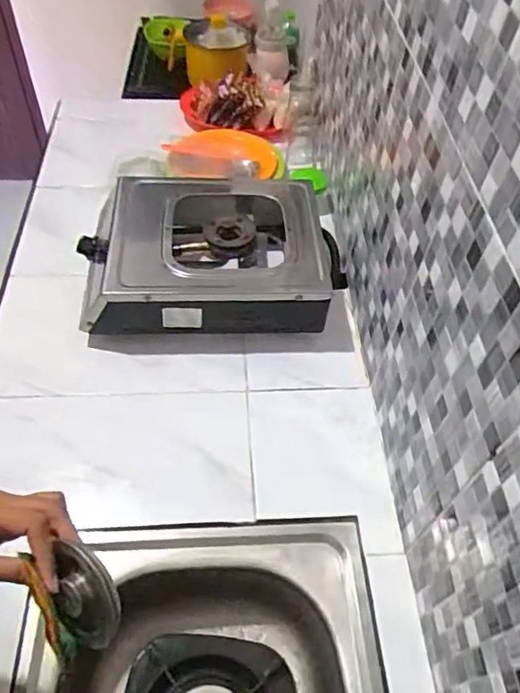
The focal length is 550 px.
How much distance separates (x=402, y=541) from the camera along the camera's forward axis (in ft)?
2.242

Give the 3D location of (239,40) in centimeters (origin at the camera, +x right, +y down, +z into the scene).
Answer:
(-4.6, -68.7, 122.2)

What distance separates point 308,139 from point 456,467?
0.807m

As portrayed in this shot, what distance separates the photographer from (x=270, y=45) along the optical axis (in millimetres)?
1271

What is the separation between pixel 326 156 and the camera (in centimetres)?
108.8

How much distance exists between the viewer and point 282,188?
0.934 m

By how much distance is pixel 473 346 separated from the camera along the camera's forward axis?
498 mm

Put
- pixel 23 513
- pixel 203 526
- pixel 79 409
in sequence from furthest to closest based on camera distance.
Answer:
pixel 79 409
pixel 203 526
pixel 23 513

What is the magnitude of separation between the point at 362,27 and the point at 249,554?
2.487 feet

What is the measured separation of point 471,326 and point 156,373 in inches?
18.51

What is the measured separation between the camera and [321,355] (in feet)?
2.810

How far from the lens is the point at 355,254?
0.901 m

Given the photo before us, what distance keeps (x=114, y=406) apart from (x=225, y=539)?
24.6 cm

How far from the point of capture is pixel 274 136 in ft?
3.795

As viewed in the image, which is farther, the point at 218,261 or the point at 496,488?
the point at 218,261

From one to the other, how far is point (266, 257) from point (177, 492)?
45.8 cm

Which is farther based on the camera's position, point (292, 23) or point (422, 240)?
point (292, 23)

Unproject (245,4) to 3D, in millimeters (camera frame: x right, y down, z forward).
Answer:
(-36, -828, 1319)

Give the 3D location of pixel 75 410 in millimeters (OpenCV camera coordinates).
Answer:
(-259, 90, 768)

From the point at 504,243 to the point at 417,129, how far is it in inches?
9.97

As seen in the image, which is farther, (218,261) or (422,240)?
(218,261)

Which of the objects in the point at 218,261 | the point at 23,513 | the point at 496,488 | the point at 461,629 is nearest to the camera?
the point at 23,513

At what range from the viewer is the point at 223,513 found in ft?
2.280
